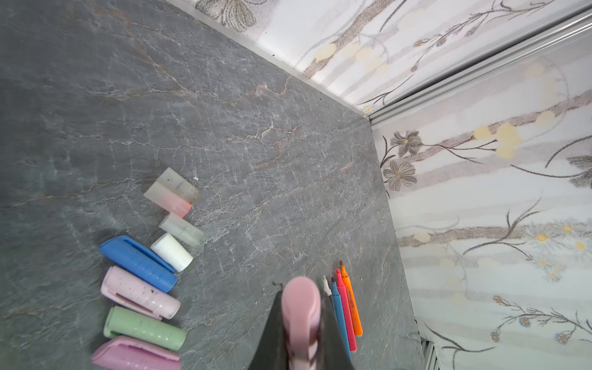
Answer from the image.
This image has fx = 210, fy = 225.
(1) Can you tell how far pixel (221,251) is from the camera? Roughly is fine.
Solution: The estimated depth of pixel (221,251) from the camera is 21 cm.
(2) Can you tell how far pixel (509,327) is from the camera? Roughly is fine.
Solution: The estimated depth of pixel (509,327) from the camera is 55 cm.
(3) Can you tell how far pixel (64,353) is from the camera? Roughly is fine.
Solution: The estimated depth of pixel (64,353) from the camera is 13 cm.
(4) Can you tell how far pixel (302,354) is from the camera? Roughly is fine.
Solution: The estimated depth of pixel (302,354) from the camera is 7 cm.
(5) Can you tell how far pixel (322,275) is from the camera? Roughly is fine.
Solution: The estimated depth of pixel (322,275) from the camera is 33 cm.
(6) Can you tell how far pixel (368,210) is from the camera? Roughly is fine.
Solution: The estimated depth of pixel (368,210) from the camera is 52 cm.
